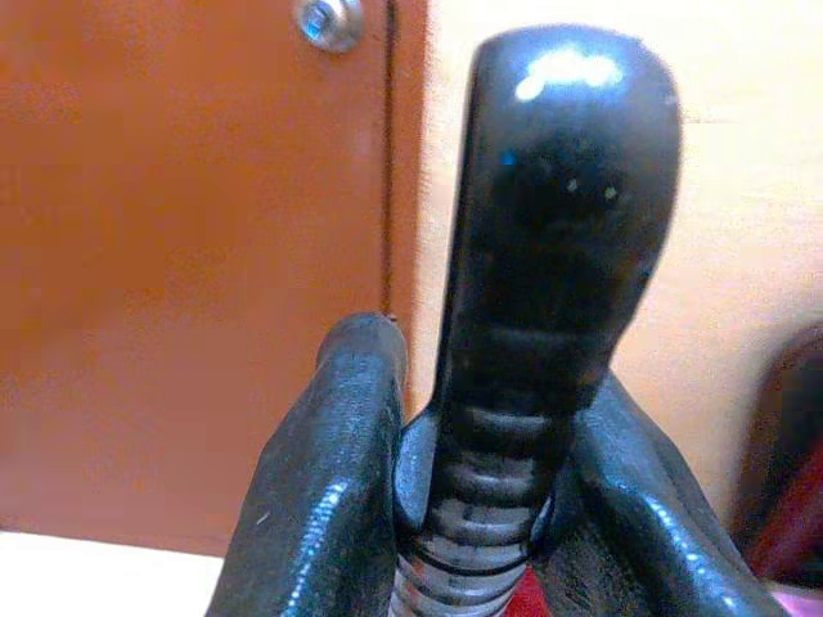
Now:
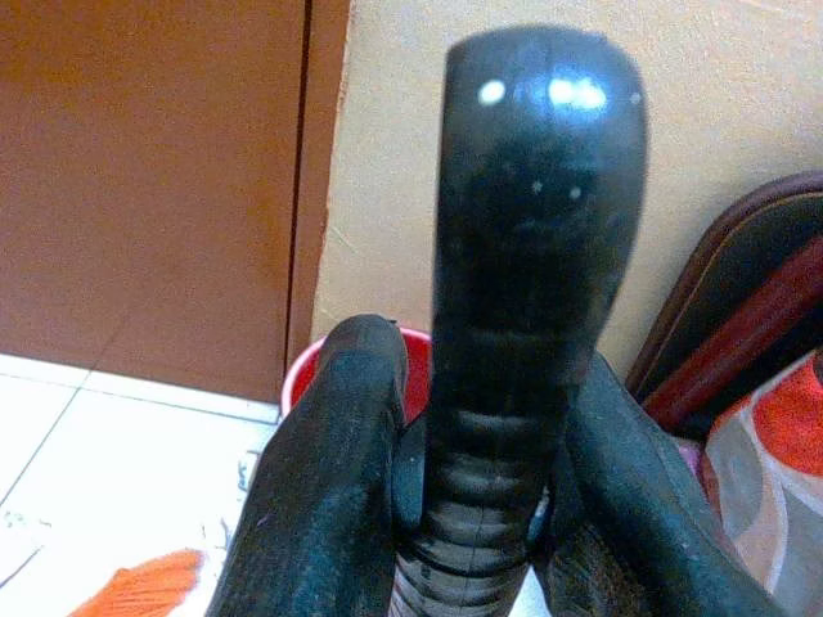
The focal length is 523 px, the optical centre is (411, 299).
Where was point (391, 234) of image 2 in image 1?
hidden
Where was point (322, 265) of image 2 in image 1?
hidden
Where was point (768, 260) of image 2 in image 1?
out of view
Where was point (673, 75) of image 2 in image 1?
[697, 261]
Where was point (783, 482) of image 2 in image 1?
out of view
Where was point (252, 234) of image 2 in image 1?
hidden
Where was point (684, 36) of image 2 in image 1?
[698, 234]
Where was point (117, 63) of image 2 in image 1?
[256, 314]
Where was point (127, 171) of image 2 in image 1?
[260, 389]
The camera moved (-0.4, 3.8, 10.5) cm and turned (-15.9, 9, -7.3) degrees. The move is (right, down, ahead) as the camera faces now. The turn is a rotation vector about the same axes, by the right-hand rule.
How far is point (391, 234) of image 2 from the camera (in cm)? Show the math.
Same point in image 1: hidden, so can't triangulate
Depth by eye ≈ 63.1 cm
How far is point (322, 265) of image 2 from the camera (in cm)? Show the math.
Same point in image 1: hidden, so can't triangulate
Depth by eye ≈ 67.8 cm
